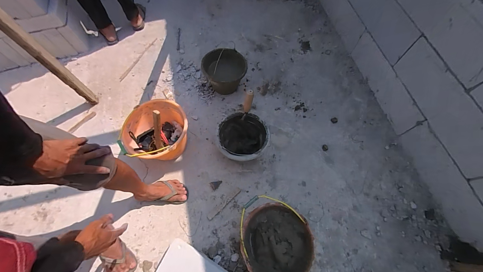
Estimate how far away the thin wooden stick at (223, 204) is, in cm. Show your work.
Edges: (208, 219), (239, 188)
Actual size: about 21.7 cm
Size in the image = sqrt((239 - 208)^2 + (219 - 188)^2) = 44 px
Focal length: about 210 px
Distance from the camera = focal length * actual size / size in the image = 210 * 21.7 / 44 = 103.6 cm
